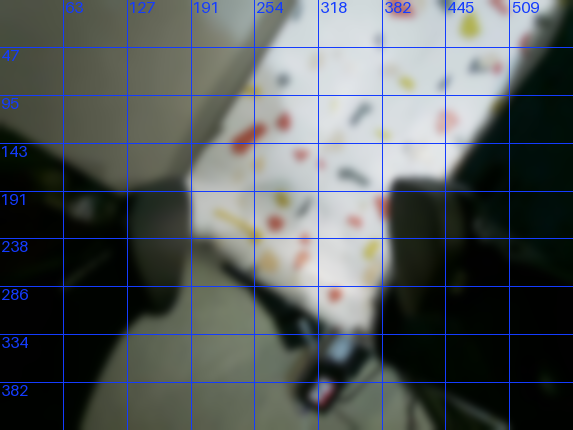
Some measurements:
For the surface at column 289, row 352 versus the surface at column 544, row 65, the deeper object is the surface at column 289, row 352.
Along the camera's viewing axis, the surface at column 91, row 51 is 18cm out.
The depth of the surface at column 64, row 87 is 18cm.
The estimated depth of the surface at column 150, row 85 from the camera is 18cm.
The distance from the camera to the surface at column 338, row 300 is 18cm.
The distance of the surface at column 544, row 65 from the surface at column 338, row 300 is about 18cm.
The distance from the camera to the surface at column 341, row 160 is 18cm.
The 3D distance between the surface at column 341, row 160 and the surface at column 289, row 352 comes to 92cm.
